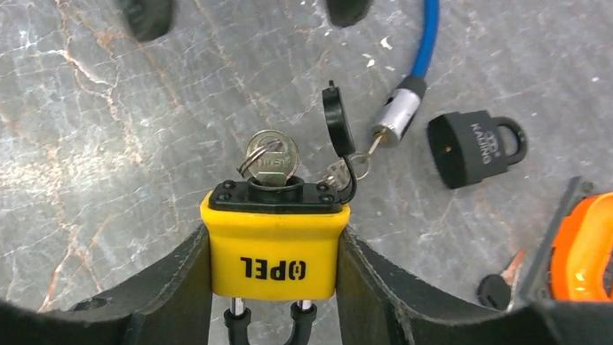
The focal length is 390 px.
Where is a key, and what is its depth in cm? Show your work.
Position in the image: (269, 162)
Opposite edges: (259, 184), (282, 132)
Span in the image = sqrt((282 - 259)^2 + (184 - 132)^2) = 57 px
True span: about 1.9 cm
Depth = focal length * true span / span in the image = 390 * 1.9 / 57 = 13.0 cm
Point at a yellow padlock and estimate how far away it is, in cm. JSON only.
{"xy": [274, 248], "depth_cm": 12.5}
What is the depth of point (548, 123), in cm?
34.8
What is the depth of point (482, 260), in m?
0.298
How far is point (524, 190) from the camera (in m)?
0.324
